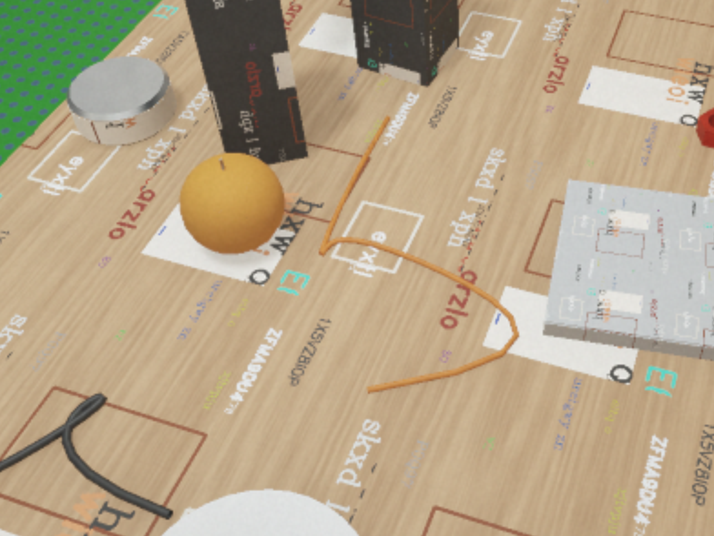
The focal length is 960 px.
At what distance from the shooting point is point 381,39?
2.722 feet

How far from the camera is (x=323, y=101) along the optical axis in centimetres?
84.5

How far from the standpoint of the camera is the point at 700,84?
0.815 meters

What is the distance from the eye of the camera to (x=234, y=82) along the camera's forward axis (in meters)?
0.729

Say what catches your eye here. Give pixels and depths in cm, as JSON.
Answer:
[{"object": "can", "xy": [121, 101], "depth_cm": 81.3}, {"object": "book", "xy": [702, 279], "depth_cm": 65.8}]

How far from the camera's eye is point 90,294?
72.6cm

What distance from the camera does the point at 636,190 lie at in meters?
0.719

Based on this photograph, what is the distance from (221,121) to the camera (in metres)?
0.754

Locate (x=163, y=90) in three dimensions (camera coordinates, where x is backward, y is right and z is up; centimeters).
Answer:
(-82.0, -16.2, 15.0)

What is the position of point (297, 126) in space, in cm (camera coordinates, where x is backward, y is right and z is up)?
(-77.2, -4.7, 11.4)

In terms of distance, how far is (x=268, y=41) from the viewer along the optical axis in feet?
2.315
